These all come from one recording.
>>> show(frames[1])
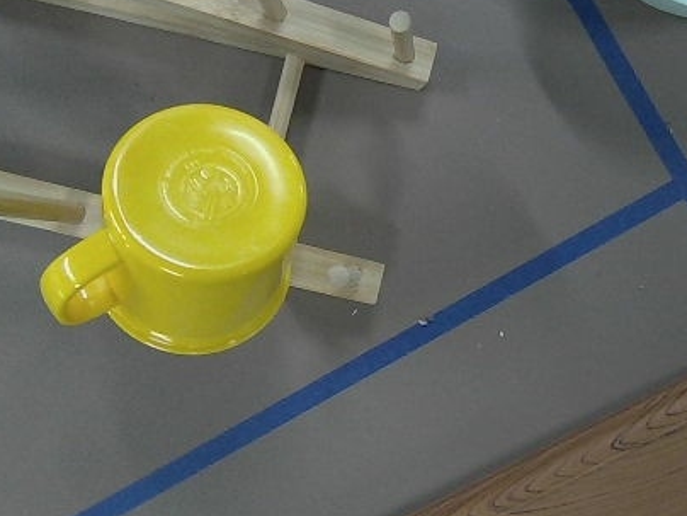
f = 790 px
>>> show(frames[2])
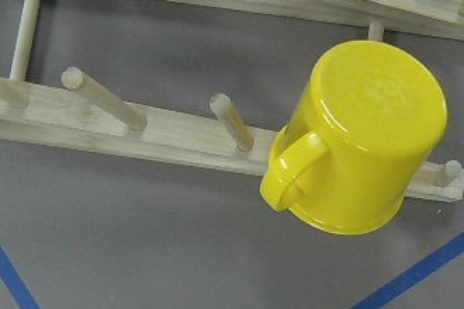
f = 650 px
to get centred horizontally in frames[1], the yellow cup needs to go right.
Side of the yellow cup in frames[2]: right.
